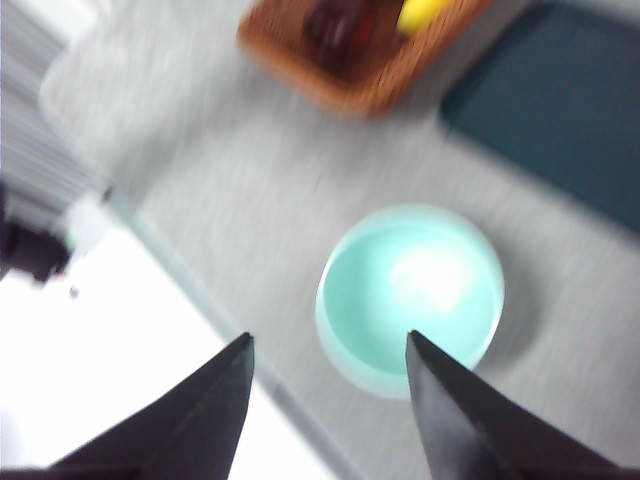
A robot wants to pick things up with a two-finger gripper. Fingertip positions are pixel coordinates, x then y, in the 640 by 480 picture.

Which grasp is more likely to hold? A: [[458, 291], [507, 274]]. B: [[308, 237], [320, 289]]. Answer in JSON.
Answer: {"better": "A", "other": "finger_hits_object"}

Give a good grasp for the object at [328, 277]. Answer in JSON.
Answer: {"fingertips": [[334, 362], [393, 313]]}

